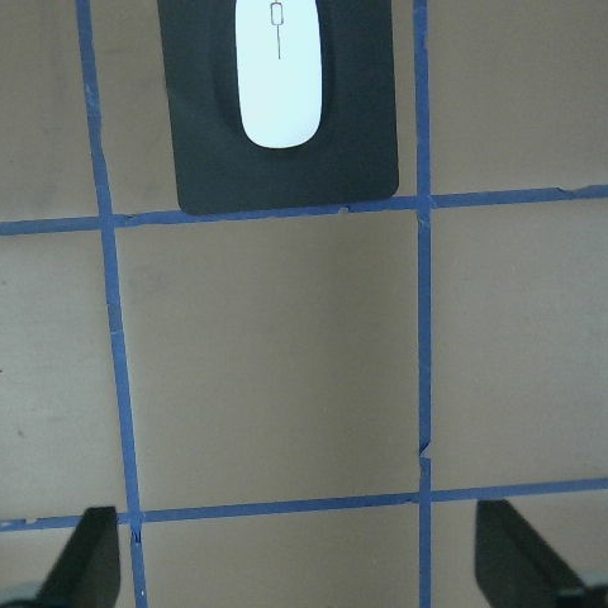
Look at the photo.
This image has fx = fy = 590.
1. What depth does the camera see the mouse at column 279, row 69 at?
~402 millimetres.
